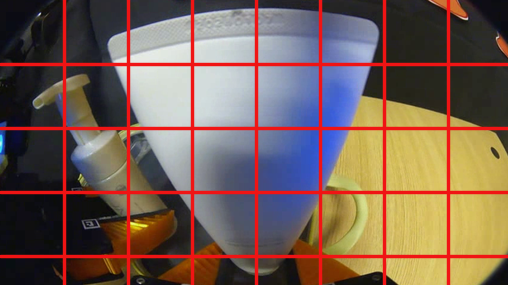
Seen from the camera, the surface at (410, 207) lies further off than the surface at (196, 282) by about 148 mm.
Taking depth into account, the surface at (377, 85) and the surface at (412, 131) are 161 mm apart.
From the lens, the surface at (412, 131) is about 340 mm away.
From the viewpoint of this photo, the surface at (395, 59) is 305 mm away.
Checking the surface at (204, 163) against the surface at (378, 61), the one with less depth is the surface at (204, 163).
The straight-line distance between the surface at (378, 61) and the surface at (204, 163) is 470 mm.
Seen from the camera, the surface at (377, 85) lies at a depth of 396 mm.
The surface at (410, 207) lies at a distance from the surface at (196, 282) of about 327 mm.
